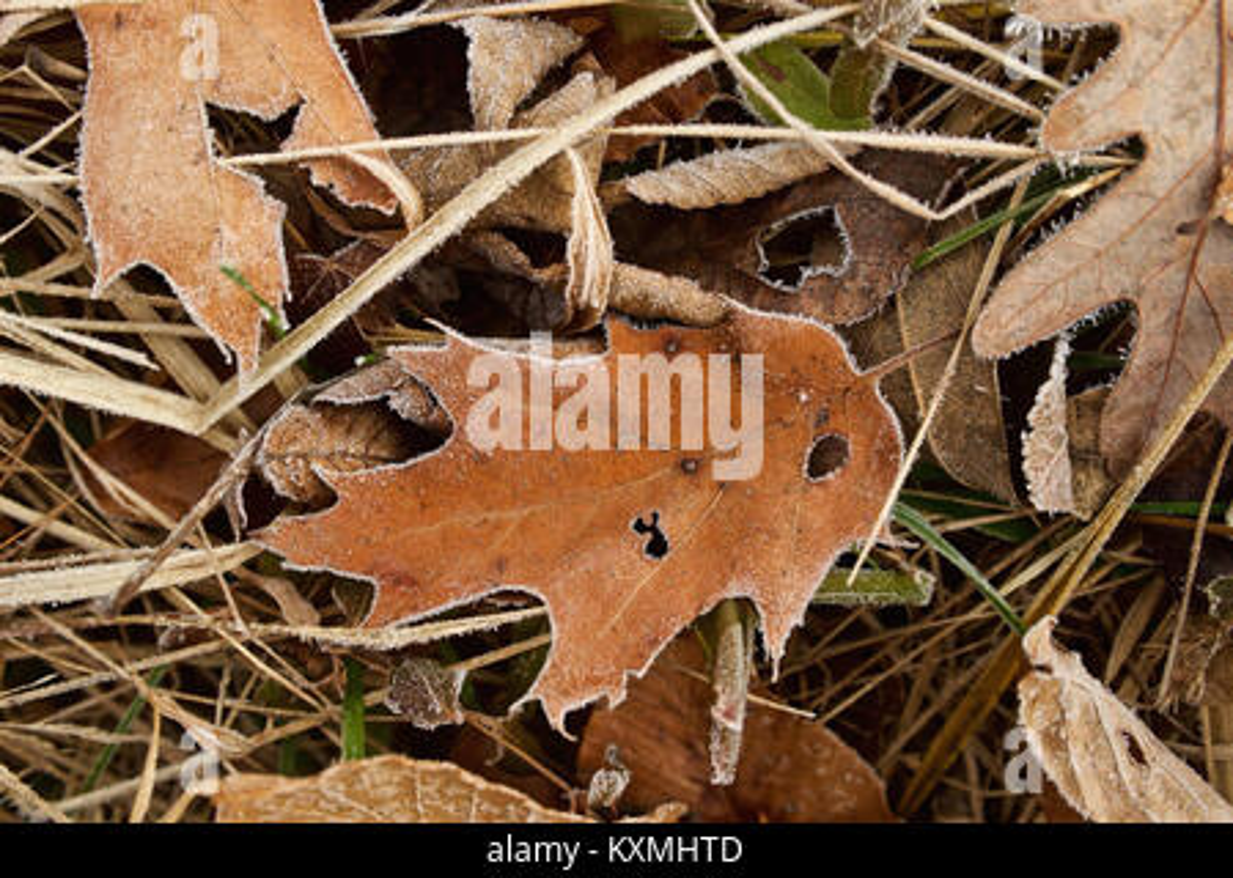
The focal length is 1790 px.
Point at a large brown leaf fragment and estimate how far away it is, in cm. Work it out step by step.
Pixel: (619, 497)
Edges: (273, 547), (899, 443)
Apparent size = sqrt((899 - 273)^2 + (547 - 443)^2) = 635 px
Actual size ≈ 12.0 cm
Depth = focal length * actual size / apparent size = 1790 * 12.0 / 635 = 33.8 cm
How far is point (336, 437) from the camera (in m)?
0.342
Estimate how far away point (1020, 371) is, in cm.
36.2
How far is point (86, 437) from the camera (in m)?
0.379
